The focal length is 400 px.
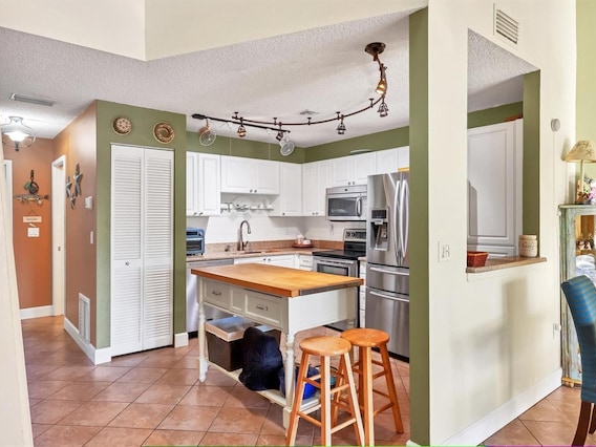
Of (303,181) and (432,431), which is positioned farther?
(303,181)

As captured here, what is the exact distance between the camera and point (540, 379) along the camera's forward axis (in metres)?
2.97

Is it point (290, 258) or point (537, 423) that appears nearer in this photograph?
point (537, 423)

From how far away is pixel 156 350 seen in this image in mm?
4059

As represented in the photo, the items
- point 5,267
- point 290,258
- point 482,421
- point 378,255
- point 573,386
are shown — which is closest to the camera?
point 5,267

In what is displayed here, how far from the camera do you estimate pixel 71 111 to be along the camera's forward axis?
4.09 m

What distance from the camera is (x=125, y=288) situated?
389 centimetres

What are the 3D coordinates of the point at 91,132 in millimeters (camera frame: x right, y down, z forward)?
(-1982, -873, 3837)

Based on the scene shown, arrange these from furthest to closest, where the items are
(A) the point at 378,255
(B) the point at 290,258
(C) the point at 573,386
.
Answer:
(B) the point at 290,258, (A) the point at 378,255, (C) the point at 573,386

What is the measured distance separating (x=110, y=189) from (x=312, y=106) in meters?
2.10

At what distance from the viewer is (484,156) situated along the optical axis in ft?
10.9

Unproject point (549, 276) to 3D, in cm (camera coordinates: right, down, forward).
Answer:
(195, 41, 307)

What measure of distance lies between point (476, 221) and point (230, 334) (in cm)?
222

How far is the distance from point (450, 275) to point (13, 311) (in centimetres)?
223

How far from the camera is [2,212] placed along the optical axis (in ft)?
6.38

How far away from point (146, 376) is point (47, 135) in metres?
3.66

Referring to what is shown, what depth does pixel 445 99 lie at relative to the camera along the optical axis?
2.20m

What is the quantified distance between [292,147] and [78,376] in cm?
286

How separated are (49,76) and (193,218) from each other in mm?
2501

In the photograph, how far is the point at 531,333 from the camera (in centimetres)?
287

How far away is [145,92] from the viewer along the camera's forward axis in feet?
11.5

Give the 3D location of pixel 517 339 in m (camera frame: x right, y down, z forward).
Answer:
(1.52, 0.80, 2.74)

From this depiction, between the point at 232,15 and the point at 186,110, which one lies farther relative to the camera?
the point at 186,110
